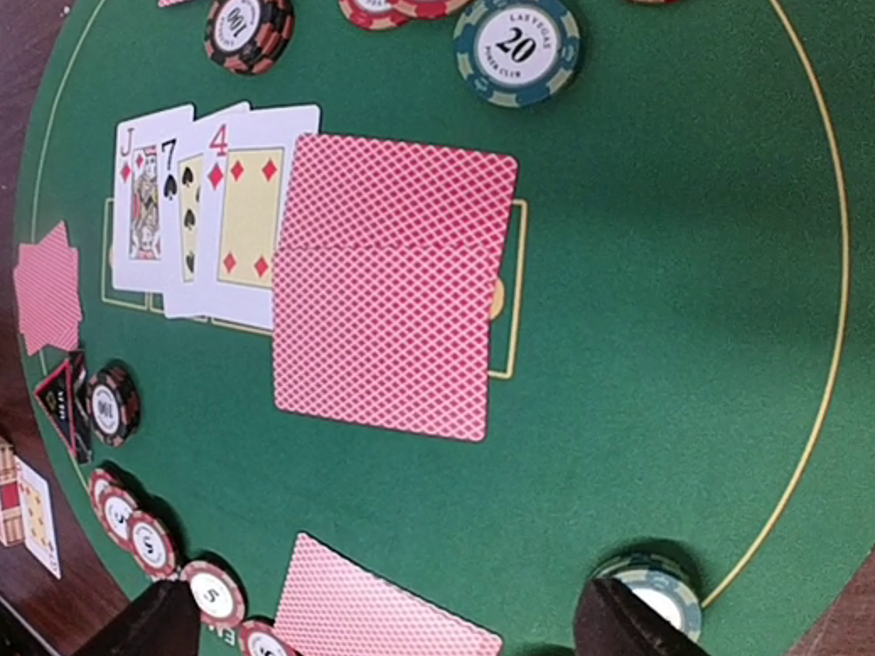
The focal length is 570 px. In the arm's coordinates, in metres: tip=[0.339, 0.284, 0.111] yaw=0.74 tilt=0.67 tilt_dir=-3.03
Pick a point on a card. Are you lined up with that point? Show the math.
Card: pixel (150, 139)
Going straight down, the gripper lands at: (545, 472)
Gap right in the picture: about -0.185 m
Gap up in the picture: about 0.135 m
Picture right, in the arm's axes = (cos(yaw), sin(yaw)) = (cos(0.74), sin(0.74)) = (0.738, 0.674)
Picture up, in the arm's axes = (-sin(yaw), cos(yaw)) = (-0.674, 0.738)
Move = gap right * picture right + gap up * picture up = -0.185 * (0.738, 0.674) + 0.135 * (-0.674, 0.738) = (-0.228, -0.025) m
Target = tip + move = (0.339, 0.284) + (-0.228, -0.025) = (0.111, 0.259) m
Distance to move = sqrt((-0.228)^2 + (-0.025)^2) = 0.229 m
Lined up (within 0.02 m)? 0.229 >= 0.02, so no
